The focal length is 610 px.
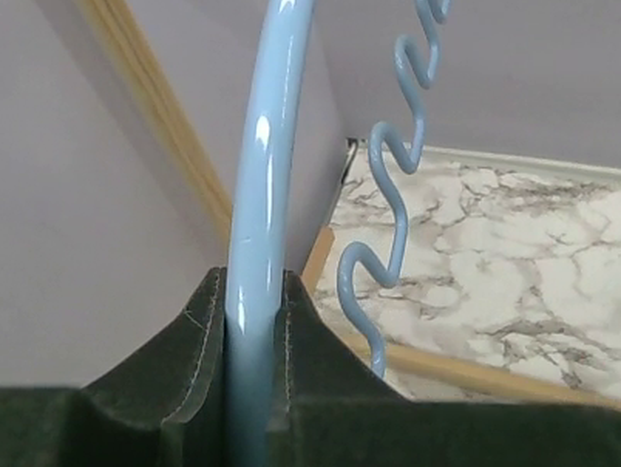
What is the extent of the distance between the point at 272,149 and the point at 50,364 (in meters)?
0.333

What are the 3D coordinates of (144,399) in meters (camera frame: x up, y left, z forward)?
(-0.020, 0.020, 0.072)

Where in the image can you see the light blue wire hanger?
[258,152]

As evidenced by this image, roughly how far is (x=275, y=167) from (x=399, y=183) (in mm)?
679

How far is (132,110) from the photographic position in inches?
16.13

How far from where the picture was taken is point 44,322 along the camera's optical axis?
37.4 centimetres

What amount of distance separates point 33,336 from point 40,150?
0.378 ft

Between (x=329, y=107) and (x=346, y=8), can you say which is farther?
(x=329, y=107)

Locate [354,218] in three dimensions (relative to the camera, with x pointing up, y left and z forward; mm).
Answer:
(19, -55, 763)

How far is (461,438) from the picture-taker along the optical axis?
0.108 ft

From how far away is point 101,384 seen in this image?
3.14 inches

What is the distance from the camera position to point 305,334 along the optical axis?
9.9cm

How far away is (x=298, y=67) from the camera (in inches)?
4.57

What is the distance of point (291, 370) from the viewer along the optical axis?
8.4 cm

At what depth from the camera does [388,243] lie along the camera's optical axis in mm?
734

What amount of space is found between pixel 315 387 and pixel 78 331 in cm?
36.6

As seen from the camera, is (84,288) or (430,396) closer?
(84,288)
